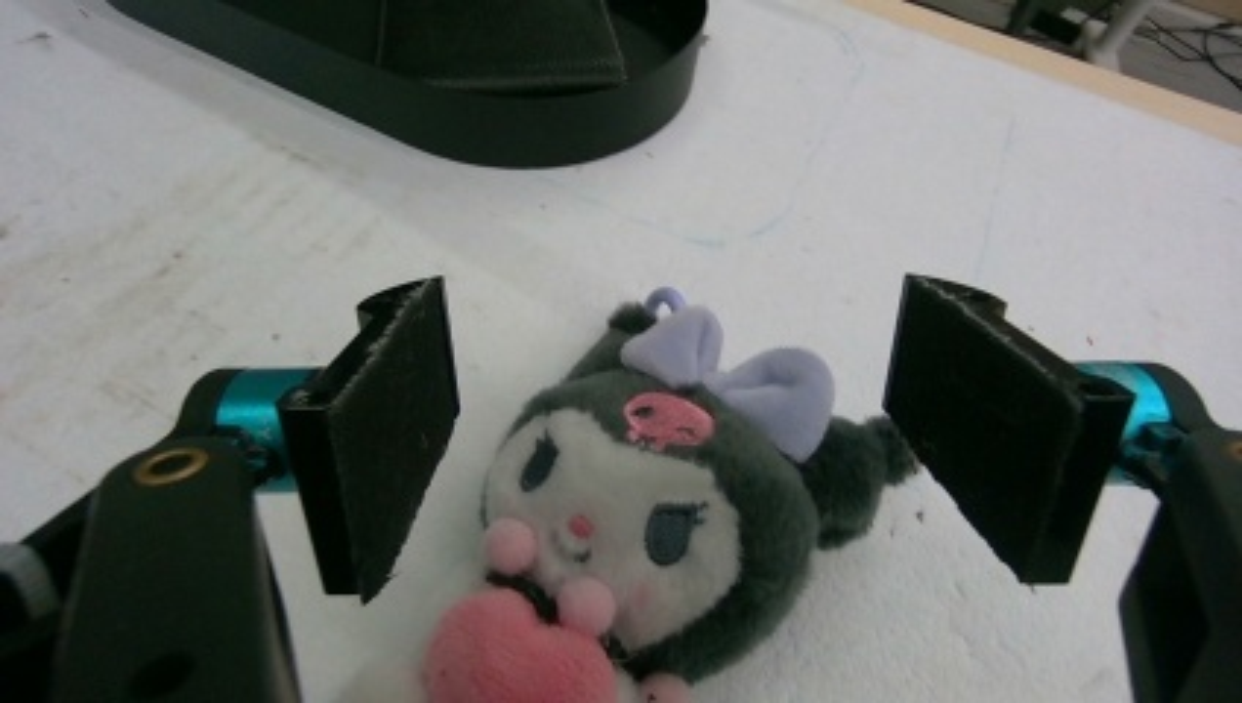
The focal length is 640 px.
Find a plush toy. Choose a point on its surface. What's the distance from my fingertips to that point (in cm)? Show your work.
Where the fingertips would meet: pixel (669, 400), depth ~ 11.2 cm
Plush toy: pixel (660, 514), depth ~ 11.4 cm
Ahead = object depth - fingertip depth = 11.4 - 11.2 = 0.2 cm
Right of the fingertips ~ -0.1 cm
Down from the fingertips ~ 2.1 cm
Total distance = sqrt(ahead**2 + right**2 + down**2) = sqrt(0.2**2 + (-0.1)**2 + 2.1**2) = 2.1 cm
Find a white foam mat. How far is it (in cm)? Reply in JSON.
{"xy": [221, 250], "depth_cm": 20.3}
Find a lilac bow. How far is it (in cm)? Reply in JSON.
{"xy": [733, 376], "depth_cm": 14.2}
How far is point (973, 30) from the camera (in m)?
0.338
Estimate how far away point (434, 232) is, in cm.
21.5
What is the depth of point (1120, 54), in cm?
168.6
